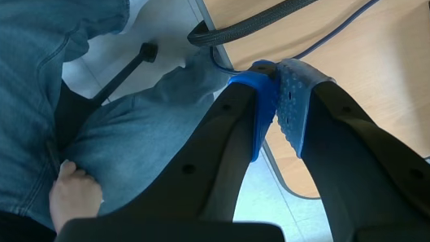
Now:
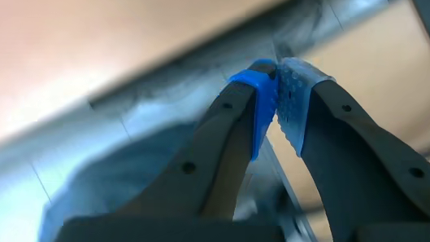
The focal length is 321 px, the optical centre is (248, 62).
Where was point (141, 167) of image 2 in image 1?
[38, 9]
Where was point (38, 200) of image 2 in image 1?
out of view
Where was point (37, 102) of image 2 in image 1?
out of view
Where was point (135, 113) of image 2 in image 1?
out of view
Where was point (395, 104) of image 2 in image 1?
out of view
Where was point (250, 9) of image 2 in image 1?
out of view
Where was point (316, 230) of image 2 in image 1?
[232, 54]
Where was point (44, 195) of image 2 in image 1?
out of view
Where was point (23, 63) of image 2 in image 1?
out of view
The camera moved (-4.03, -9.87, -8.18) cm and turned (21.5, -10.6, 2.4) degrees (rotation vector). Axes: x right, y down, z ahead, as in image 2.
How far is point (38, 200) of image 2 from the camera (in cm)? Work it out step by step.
Same point in image 1: out of view, so can't triangulate
Depth by eye ≈ 133.5 cm
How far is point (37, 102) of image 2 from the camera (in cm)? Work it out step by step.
Same point in image 1: out of view, so can't triangulate
Depth by eye ≈ 48.7 cm
